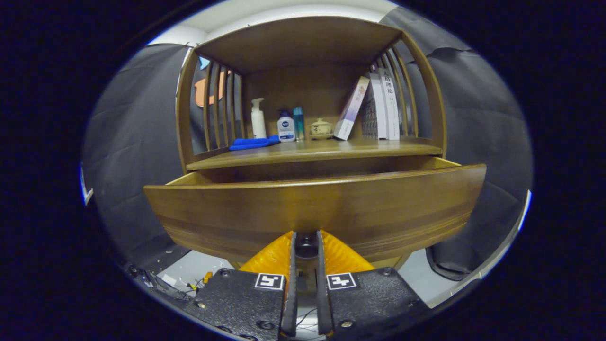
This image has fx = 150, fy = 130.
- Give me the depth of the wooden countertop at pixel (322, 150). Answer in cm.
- around 25.0 centimeters
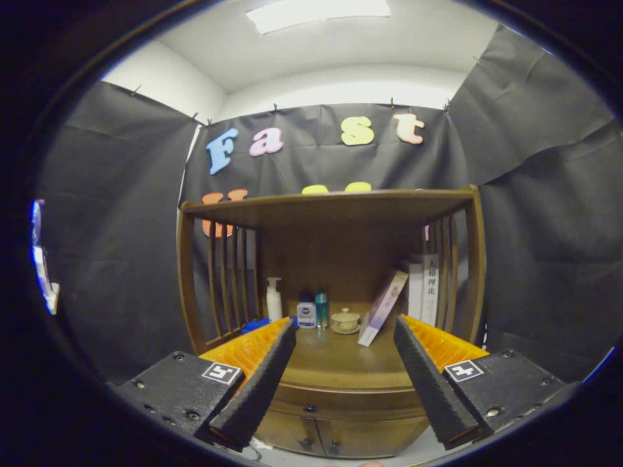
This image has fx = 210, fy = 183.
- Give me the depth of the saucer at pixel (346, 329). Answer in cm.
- around 52.9 centimeters
